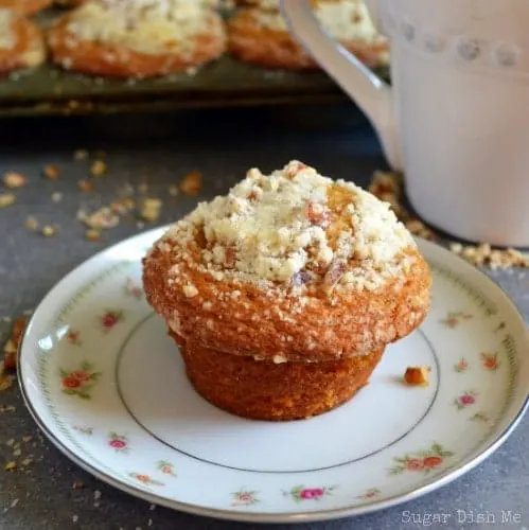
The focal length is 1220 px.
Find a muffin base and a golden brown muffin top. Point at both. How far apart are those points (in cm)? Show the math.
Muffin base: at (275, 382), depth ≈ 33.9 cm
Golden brown muffin top: at (292, 233), depth ≈ 33.8 cm
Difference in the image plane ≈ 4.2 cm
Depth difference = 33.9 − 33.8 = 0.1 cm
Distance = √(difference in the image plane² + depth difference²) = √(4.2² + 0.1²) = 4.2 cm
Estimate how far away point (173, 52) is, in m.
0.499
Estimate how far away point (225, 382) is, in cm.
34.4
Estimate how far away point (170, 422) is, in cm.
34.5
